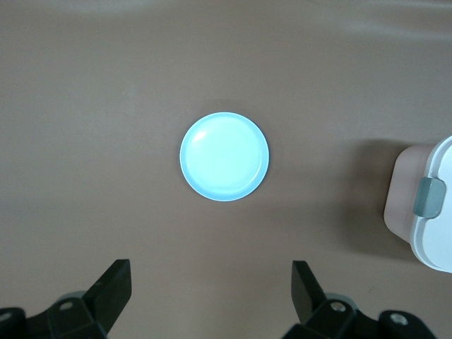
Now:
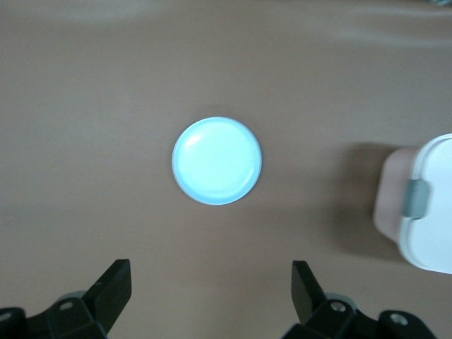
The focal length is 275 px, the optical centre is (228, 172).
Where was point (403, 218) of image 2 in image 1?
[416, 217]
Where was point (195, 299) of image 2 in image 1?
[201, 296]
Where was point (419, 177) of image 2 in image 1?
[433, 176]
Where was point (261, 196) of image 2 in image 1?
[269, 193]
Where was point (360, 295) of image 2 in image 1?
[368, 295]
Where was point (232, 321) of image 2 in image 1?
[237, 318]
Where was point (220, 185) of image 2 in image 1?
[227, 181]
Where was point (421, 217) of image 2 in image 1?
[434, 217]
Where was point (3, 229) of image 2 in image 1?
[12, 222]
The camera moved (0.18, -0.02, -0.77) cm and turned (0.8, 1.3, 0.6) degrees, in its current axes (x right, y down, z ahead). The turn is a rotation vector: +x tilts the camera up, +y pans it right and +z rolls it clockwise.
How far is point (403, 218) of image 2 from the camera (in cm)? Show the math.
Match in image 1: (416, 217)
Lens distortion: small
Corrected for the turn = (416, 217) rotated by (-0.8, -1.3, -0.6) degrees = (408, 218)
Disparity in x = 408 - 403 = 5 px, too small to triangulate
Depth ≈ 46.1 cm
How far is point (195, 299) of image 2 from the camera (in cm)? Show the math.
Match in image 1: (201, 296)
Lens distortion: small
Corrected for the turn = (201, 296) rotated by (-0.8, -1.3, -0.6) degrees = (196, 301)
Disparity in y = 301 - 299 = 2 px, too small to triangulate
Depth ≈ 62.2 cm
